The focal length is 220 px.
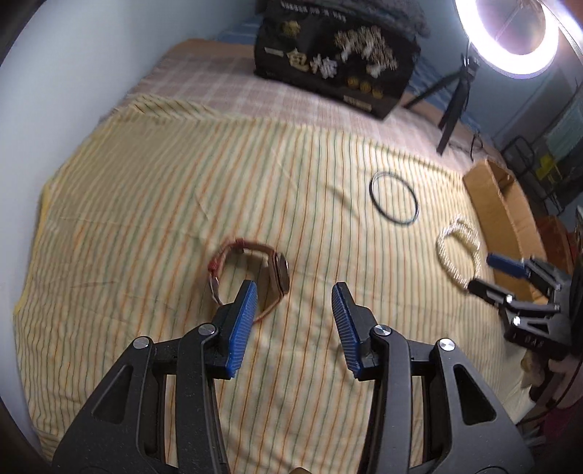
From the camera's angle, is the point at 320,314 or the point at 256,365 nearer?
the point at 256,365

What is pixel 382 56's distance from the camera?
0.764ft

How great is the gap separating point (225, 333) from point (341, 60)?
34.8 cm

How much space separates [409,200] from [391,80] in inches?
7.33

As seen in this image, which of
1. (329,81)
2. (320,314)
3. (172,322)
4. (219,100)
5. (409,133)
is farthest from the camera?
(409,133)

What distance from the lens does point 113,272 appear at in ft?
0.46

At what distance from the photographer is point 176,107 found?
8.76 inches

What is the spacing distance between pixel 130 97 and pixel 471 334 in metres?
0.56

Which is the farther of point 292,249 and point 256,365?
point 292,249

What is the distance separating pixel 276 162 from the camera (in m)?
0.22

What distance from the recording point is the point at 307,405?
5.33 inches

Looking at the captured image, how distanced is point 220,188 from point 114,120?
0.19 m

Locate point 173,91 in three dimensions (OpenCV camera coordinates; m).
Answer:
(-0.172, -0.201, 0.247)

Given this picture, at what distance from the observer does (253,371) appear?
0.14m

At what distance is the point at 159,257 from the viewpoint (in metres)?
0.16

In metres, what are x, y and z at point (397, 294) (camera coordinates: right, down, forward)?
(0.099, 0.060, 0.189)

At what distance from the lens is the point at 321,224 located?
202 mm
